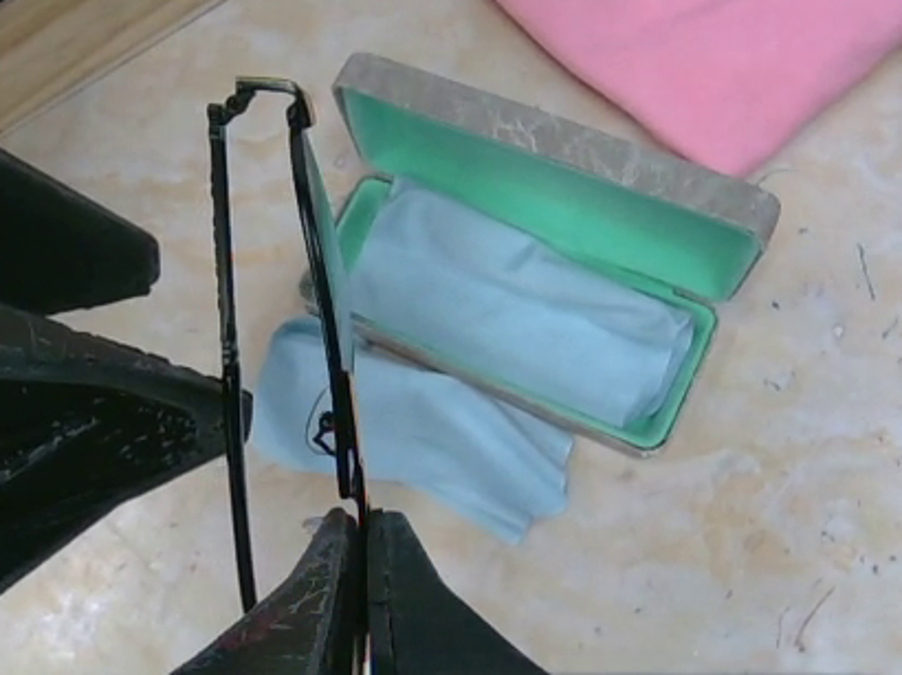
Check whether the light-blue cloth at pixel (449,280) measures more than 4.8 inches from side to side.
Answer:
Nope.
What's the physical length of the light-blue cloth at pixel (449,280)?
Answer:
5.4 inches.
Camera-to-case lid at pixel (610,203) range?
Answer:
11.8 inches.
If I drew a straight line from the case lid at pixel (610,203) to the light-blue cloth at pixel (449,280), how long would it be?
Answer:
3.3 inches.
What depth does the camera see the light-blue cloth at pixel (449,280) at?
Answer:
14.2 inches.
